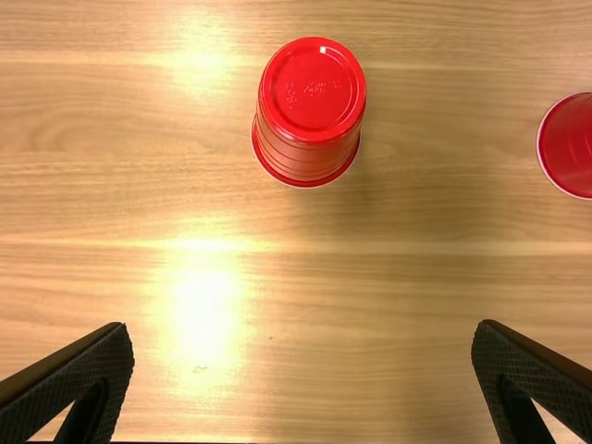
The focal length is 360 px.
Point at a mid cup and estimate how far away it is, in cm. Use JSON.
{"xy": [569, 144], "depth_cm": 29.7}
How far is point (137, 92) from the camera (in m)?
0.316
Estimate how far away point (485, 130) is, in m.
0.327
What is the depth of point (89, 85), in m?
0.315
